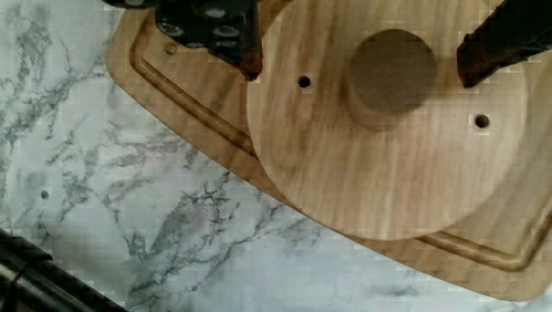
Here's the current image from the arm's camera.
Estimate depth: the surface at (x=298, y=204). 21.4cm
Quick one: the surface at (x=392, y=112) or the surface at (x=361, y=183), which is farther out from the camera? the surface at (x=361, y=183)
camera to the surface at (x=425, y=273) distance pls 22.9cm
how far is the surface at (x=464, y=220) from the surface at (x=499, y=212) in real life 1.9cm
Seen from the camera, which is farther off, the surface at (x=8, y=89) or the surface at (x=464, y=220)? the surface at (x=8, y=89)
From where this photo was taken, how far away is the surface at (x=499, y=212)? 22.3cm
How far is the surface at (x=425, y=273) located from the surface at (x=392, y=112)? 12.8cm
